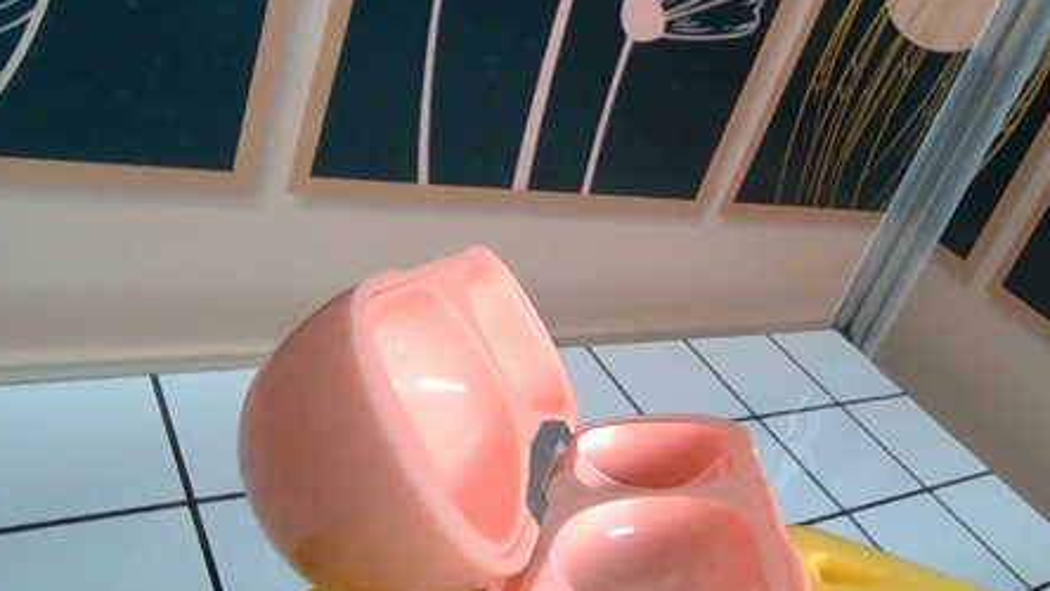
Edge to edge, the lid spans 2.3 cm.
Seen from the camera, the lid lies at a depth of 6.4 cm.
